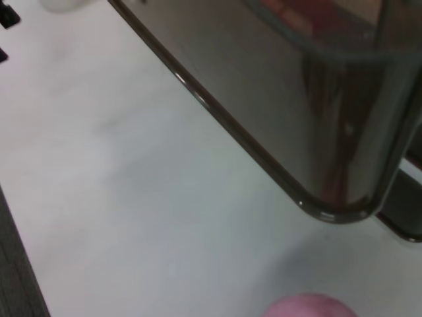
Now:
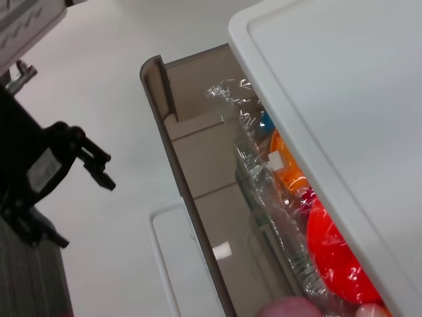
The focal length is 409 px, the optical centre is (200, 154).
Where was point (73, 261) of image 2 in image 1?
[13, 181]
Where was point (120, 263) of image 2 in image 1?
[71, 166]
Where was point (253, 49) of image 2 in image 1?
out of view
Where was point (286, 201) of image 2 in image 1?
out of view
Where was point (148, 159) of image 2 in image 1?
[87, 54]
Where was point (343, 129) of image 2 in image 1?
out of view
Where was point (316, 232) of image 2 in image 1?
out of view
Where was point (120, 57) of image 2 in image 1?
out of view
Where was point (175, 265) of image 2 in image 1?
[137, 149]
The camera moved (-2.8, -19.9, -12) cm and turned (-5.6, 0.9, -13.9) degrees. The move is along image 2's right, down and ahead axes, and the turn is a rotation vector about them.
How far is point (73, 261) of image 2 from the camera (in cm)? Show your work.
Match in image 1: (13, 181)
Lens distortion: small
Corrected for the turn = (13, 181) rotated by (5.6, -0.9, 13.9) degrees = (8, 94)
Disparity in y = 94 - 261 = -167 px
Pixels from centre = 94 - 154 = -60 px
Depth = (focal length * move down - pixels from centre * move ahead) / disparity = (409 * (-19.9) - (-60) * (-12)) / (-167) = (-8139.1 - 720) / (-167) = -8859.1 / (-167) = 53.0 cm
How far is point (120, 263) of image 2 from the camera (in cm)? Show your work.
Match in image 1: (71, 166)
Lens distortion: small
Corrected for the turn = (71, 166) rotated by (5.6, -0.9, 13.9) degrees = (69, 94)
Disparity in y = 94 - 263 = -169 px
Pixels from centre = 94 - 154 = -60 px
Depth = (focal length * move down - pixels from centre * move ahead) / disparity = (409 * (-19.9) - (-60) * (-12)) / (-169) = (-8139.1 - 720) / (-169) = -8859.1 / (-169) = 52.4 cm
